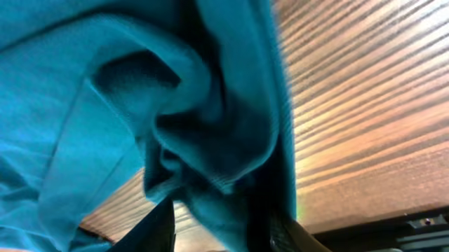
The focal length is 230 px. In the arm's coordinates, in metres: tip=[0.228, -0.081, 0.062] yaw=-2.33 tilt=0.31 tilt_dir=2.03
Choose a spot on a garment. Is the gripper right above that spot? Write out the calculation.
Garment: pixel (142, 81)
Where the gripper would land: (229, 148)
Error right in the picture: about -0.058 m
Error up in the picture: about 0.016 m
Picture right, in the arm's axes = (cos(yaw), sin(yaw)) = (cos(-2.33), sin(-2.33)) = (-0.688, -0.725)
Picture up, in the arm's axes = (-sin(yaw), cos(yaw)) = (0.725, -0.688)
Move = error right * picture right + error up * picture up = -0.058 * (-0.688, -0.725) + 0.016 * (0.725, -0.688) = (0.052, 0.031) m
Goal = tip + move = (0.228, -0.081) + (0.052, 0.031) = (0.280, -0.050) m
Distance to move = sqrt(0.052^2 + 0.031^2) = 0.061 m
Lined up (within 0.02 m)? 0.061 >= 0.02, so no
